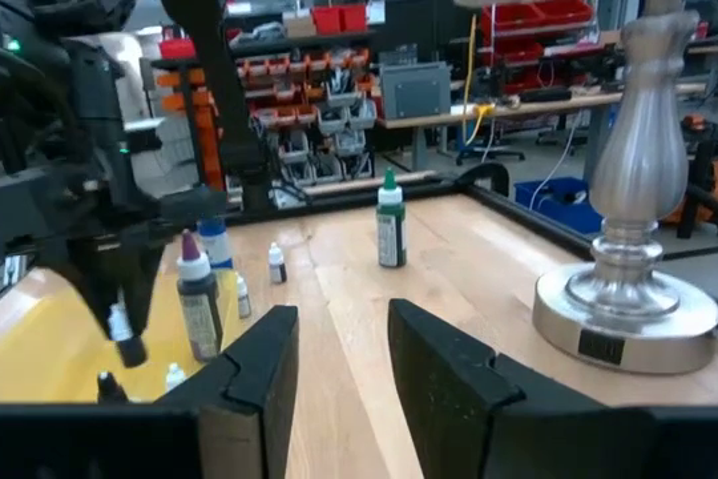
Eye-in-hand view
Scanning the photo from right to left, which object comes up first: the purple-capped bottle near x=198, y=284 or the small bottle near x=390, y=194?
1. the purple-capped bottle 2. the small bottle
2. the small bottle
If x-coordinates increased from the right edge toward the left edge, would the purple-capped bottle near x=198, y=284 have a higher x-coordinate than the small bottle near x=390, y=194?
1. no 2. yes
2. yes
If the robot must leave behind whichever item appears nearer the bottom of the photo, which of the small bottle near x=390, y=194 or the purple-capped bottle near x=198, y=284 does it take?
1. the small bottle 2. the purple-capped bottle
1. the small bottle
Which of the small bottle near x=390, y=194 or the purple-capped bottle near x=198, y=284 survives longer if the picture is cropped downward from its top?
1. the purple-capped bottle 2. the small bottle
1. the purple-capped bottle
